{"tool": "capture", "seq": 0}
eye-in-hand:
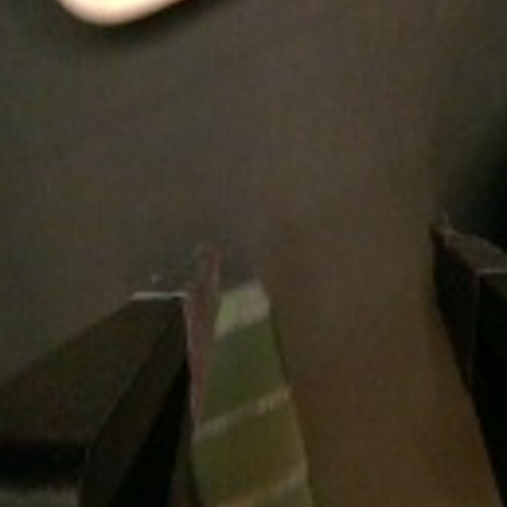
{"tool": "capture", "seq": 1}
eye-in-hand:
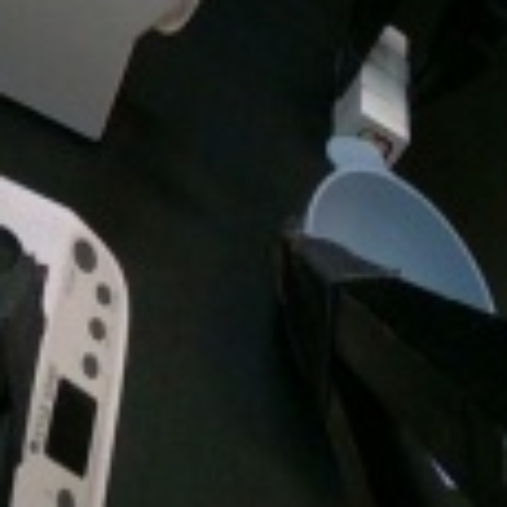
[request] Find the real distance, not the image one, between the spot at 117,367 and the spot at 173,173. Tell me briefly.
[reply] About 12.1 cm apart.
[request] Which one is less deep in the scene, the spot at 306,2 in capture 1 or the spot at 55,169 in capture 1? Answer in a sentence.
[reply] The spot at 55,169 in capture 1 is nearer the lens.
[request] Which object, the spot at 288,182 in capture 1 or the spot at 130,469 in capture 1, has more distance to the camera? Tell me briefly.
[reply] The spot at 288,182 in capture 1.
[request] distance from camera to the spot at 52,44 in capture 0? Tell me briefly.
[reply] 23.5 cm.
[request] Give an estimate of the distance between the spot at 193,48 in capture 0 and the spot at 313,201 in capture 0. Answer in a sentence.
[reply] I get 6.8 cm.
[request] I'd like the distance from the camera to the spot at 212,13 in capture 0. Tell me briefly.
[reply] Close to 24.3 cm.
